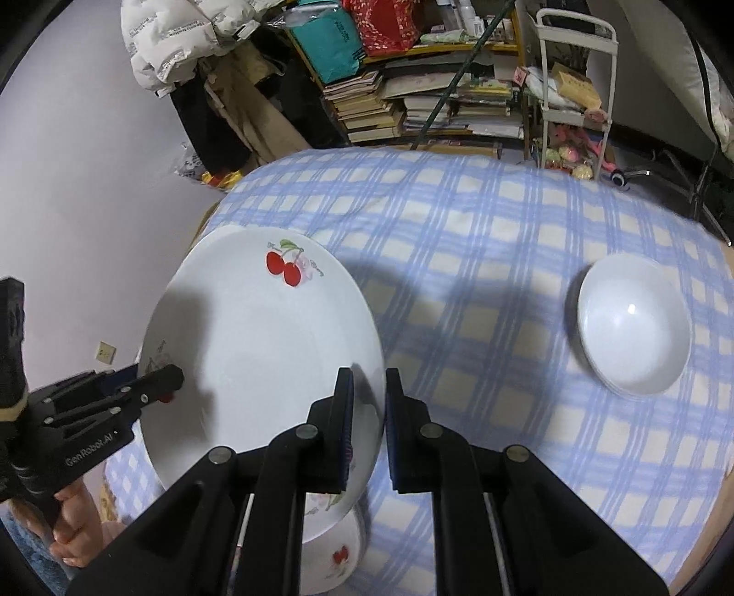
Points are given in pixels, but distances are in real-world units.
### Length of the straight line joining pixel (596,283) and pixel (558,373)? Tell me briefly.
Roughly 78 millimetres.

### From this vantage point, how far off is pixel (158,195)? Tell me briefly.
Close to 904 millimetres.

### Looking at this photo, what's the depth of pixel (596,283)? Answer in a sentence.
It's roughly 163 millimetres from the lens.

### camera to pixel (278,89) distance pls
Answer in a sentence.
That's 813 millimetres.

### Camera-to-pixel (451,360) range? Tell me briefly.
About 220 millimetres.

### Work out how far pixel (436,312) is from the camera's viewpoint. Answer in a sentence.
It's about 244 millimetres away.

